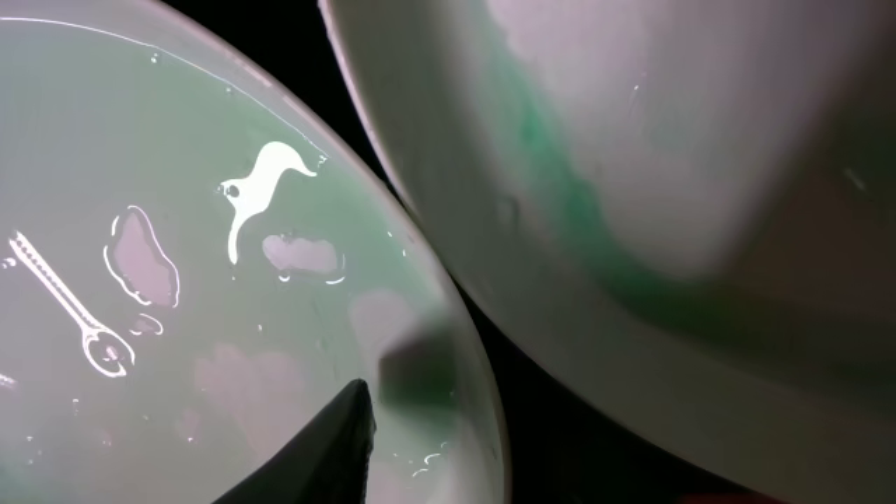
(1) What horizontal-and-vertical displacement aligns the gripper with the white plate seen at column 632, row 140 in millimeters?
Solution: Jog 31 millimetres to the right and 56 millimetres up.
